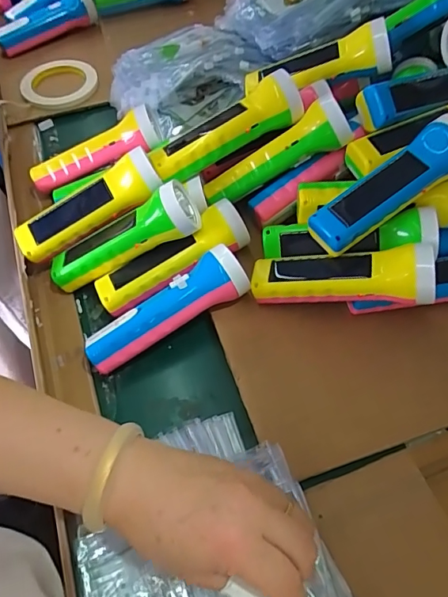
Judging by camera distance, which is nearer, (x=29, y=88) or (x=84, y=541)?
(x=84, y=541)

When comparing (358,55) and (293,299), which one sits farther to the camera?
(358,55)

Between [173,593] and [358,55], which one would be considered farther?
[358,55]

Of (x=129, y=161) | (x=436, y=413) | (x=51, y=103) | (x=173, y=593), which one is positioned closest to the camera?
(x=173, y=593)

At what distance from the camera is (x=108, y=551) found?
33.5 centimetres

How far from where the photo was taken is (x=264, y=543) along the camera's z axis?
0.790ft

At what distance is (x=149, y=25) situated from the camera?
765mm

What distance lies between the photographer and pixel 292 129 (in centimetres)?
44.9

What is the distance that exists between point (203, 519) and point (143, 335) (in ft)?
0.645

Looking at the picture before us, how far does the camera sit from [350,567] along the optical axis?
33.1 centimetres

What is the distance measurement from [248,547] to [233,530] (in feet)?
0.037

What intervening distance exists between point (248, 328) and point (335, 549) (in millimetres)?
198

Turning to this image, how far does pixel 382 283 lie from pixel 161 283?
0.206 metres

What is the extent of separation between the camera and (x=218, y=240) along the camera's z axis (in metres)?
0.434

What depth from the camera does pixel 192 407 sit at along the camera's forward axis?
41.4 centimetres

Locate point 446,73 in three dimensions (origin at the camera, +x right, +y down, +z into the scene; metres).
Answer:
(0.232, -0.236, 0.465)

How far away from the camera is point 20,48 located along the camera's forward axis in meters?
0.683

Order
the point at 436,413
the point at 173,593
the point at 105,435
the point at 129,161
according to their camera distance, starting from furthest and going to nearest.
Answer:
the point at 129,161 → the point at 436,413 → the point at 173,593 → the point at 105,435

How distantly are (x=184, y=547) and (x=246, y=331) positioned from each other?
22.2 cm

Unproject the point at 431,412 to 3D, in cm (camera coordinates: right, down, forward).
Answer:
(18.5, 10.2, 39.6)

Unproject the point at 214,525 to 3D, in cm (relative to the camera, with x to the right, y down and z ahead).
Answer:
(-0.5, 12.1, 23.8)

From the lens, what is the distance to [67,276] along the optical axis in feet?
1.485

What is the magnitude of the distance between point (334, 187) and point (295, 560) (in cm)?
32.9
